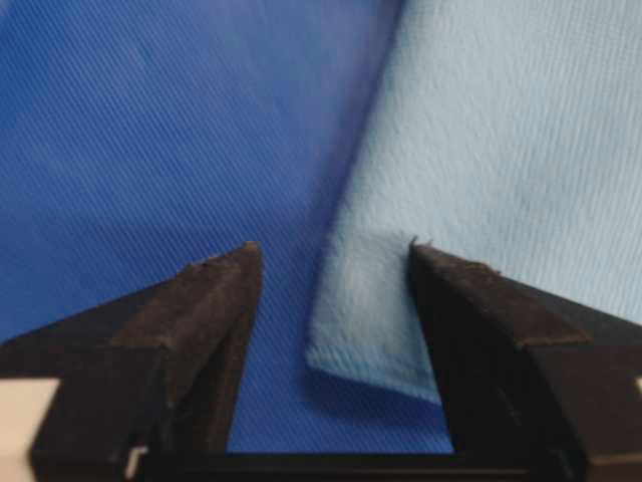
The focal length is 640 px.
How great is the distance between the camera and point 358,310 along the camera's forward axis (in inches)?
5.95

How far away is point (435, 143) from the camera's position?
152mm

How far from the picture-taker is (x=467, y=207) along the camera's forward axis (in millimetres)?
150

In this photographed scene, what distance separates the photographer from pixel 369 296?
161 mm

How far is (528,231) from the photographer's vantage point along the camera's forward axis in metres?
0.150

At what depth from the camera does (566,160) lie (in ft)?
0.499

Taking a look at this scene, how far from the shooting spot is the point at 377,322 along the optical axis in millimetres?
163
